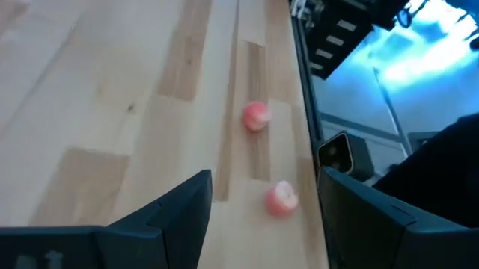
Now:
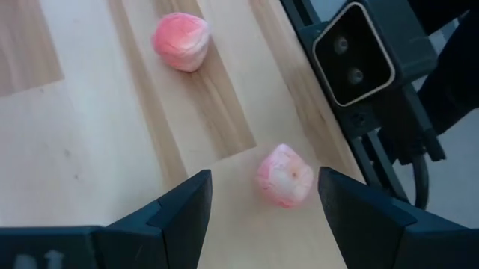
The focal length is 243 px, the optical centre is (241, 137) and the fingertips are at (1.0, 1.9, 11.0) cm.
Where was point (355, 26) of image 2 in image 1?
[340, 144]
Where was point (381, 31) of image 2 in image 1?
[352, 149]
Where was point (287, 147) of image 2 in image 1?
[288, 182]
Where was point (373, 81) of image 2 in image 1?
[343, 169]
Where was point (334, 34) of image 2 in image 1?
[330, 145]
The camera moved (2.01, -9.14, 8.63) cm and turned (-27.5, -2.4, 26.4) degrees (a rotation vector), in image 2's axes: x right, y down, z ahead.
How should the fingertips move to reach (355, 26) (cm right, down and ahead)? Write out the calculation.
In image 1: (340, 144)
Lens distortion: small
Without the rotation = (340, 144) rotated by (27.5, 2.4, -26.4) degrees = (331, -37)
Disparity in y = -37 − 26 = -63 px
Pixels from centre = -37 − 137 = -174 px
Depth = (focal length × move down − pixels from centre × move ahead) / disparity = (243 × (-9.14) − (-174) × 8.63) / (-63) = (-2221.02 − (-1501.62)) / (-63) = -719.4 / (-63) = 11.4 cm
Right of the camera = (x − centre x) × depth / focal length = (355 − 241) × 11.4 / 243 = 5.3 cm
Down from the camera = (y − centre y) × depth / focal length = (26 − 137) × 11.4 / 243 = -5.2 cm
Offset = (right, down, depth) − fingertips = (5.3, -5.2, 11.4) − (1.0, 1.9, 11.0) = (4.3, -7.1, 0.4) cm
If I closed now, would that point be between the fingertips? no
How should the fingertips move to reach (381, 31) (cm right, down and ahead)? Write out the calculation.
In image 1: (352, 149)
Lens distortion: small
Without the rotation = (352, 149) rotated by (27.5, 2.4, -26.4) degrees = (346, -38)
Disparity in y = -38 − 31 = -69 px
Pixels from centre = -38 − 137 = -175 px
Depth = (focal length × move down − pixels from centre × move ahead) / disparity = (243 × (-9.14) − (-175) × 8.63) / (-69) = (-2221.02 − (-1510.25)) / (-69) = -710.77 / (-69) = 10.3 cm
Right of the camera = (x − centre x) × depth / focal length = (381 − 241) × 10.3 / 243 = 5.9 cm
Down from the camera = (y − centre y) × depth / focal length = (31 − 137) × 10.3 / 243 = -4.5 cm
Offset = (right, down, depth) − fingertips = (5.9, -4.5, 10.3) − (1.0, 1.9, 11.0) = (4.9, -6.4, -0.7) cm
If I closed now, would that point be between the fingertips? no
